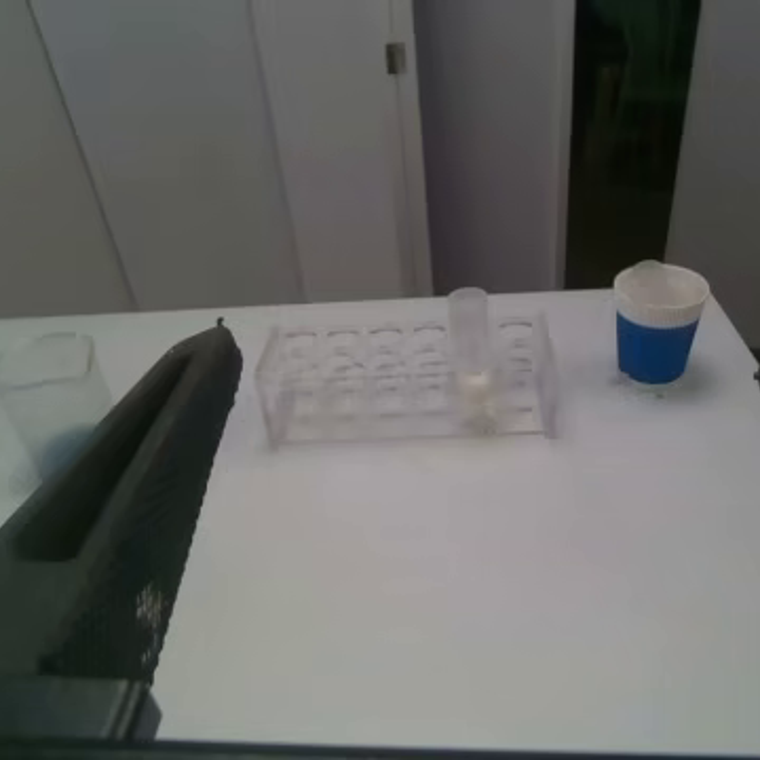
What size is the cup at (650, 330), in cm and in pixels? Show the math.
Actual size ~ 10.4 cm
Edge pixels: (638, 383), (667, 264)
Apparent size = sqrt((667 - 638)**2 + (383 - 264)**2) = 122 px
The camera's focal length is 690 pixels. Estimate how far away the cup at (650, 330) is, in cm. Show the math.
Distance from the camera = focal length * actual size / apparent size = 690 * 10.4 / 122 = 58.8 cm
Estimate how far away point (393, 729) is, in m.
0.38
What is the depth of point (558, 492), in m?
0.51
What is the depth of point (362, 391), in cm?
57.5
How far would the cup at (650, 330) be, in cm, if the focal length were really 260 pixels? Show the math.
Distance from the camera = focal length * actual size / apparent size = 260 * 10.4 / 122 = 22.2 cm
